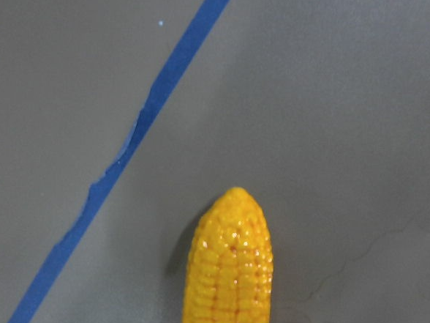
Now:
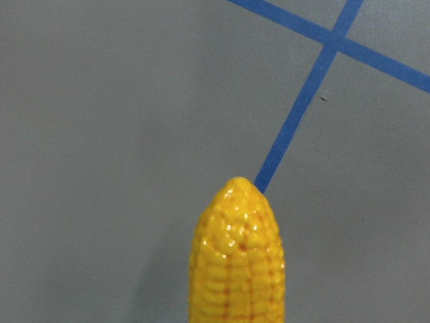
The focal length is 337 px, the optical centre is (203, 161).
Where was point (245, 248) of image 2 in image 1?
moved
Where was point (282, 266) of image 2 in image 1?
moved
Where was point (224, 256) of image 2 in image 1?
moved
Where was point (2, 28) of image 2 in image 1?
out of view
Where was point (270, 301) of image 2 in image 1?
moved
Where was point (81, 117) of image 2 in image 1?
out of view
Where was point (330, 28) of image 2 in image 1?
out of view
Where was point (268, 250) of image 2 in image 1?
moved
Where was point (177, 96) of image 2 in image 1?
out of view
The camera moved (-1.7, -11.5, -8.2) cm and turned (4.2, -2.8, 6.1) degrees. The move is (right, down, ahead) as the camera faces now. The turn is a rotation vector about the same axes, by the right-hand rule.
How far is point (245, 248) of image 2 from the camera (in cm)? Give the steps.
In image 1: it moved, so can't triangulate
Depth ≈ 12.8 cm
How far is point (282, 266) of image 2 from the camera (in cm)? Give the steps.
In image 1: it moved, so can't triangulate
Depth ≈ 13.4 cm
